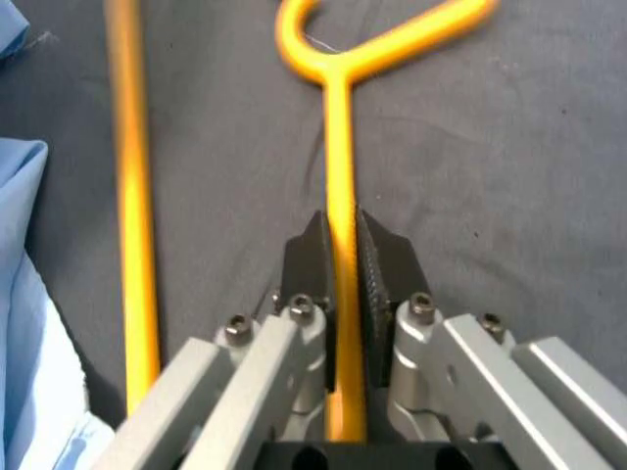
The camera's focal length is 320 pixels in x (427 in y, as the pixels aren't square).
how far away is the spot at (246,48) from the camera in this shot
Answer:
About 175mm
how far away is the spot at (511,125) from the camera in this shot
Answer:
About 152mm
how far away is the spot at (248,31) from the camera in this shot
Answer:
About 179mm
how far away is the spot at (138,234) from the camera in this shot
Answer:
About 144mm
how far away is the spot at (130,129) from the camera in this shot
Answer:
About 159mm
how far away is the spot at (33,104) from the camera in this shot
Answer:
About 175mm
